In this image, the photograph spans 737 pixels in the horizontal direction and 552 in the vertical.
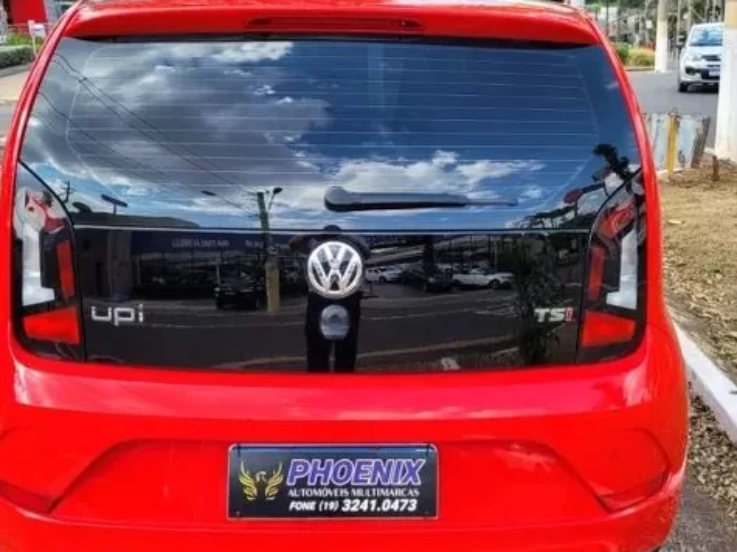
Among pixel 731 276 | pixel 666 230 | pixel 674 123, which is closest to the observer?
pixel 731 276

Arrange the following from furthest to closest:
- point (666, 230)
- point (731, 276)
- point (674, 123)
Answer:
point (674, 123) > point (666, 230) > point (731, 276)

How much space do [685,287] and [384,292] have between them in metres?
3.93

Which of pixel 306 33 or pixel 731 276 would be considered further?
pixel 731 276

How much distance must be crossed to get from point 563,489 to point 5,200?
137 cm

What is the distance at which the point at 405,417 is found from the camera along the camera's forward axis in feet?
6.28

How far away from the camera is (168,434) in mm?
1887

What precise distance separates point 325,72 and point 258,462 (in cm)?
87

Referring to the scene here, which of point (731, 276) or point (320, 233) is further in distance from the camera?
point (731, 276)

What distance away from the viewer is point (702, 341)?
4.39 meters

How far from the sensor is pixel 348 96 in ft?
6.61

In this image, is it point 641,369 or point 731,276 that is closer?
point 641,369

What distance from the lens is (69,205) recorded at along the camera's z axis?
1909 mm

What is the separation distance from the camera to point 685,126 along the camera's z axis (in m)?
9.04

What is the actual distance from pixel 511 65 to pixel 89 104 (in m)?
0.95

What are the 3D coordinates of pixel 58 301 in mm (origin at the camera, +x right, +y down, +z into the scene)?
(-660, 55, 1923)

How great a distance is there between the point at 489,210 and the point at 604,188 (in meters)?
0.27

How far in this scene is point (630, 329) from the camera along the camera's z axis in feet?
6.72

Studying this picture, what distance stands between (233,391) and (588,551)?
34.4 inches

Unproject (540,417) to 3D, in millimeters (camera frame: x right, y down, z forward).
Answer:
(367, 303, 1933)

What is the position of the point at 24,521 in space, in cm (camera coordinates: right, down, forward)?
(-76, 54, 197)

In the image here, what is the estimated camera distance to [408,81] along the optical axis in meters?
2.04

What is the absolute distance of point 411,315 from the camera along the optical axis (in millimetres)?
1938
